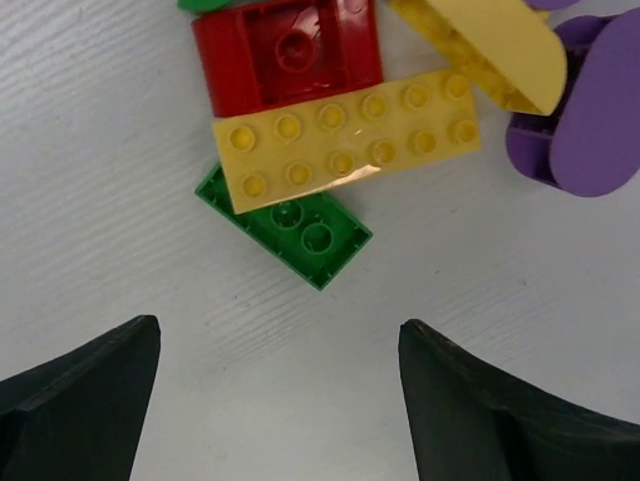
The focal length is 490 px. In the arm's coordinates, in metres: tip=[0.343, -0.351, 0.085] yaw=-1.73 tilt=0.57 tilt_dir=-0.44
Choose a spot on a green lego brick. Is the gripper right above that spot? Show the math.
Green lego brick: at (308, 232)
Going straight down, the gripper lands at: (256, 267)
Gap right in the picture ≈ 0.020 m
Gap up in the picture ≈ 0.016 m
Picture right, in the arm's axes = (cos(yaw), sin(yaw)) = (cos(-1.73), sin(-1.73)) = (-0.159, -0.987)
Picture up, in the arm's axes = (-sin(yaw), cos(yaw)) = (0.987, -0.159)
Move = gap right · picture right + gap up · picture up = 0.020 · (-0.159, -0.987) + 0.016 · (0.987, -0.159) = (0.013, -0.022) m
Target = tip + move = (0.343, -0.351) + (0.013, -0.022) = (0.356, -0.373) m
Length of the move = √(0.013² + (-0.022)²) = 0.026 m
Lined up (within 0.02 m)? 0.026 ≥ 0.02, so no
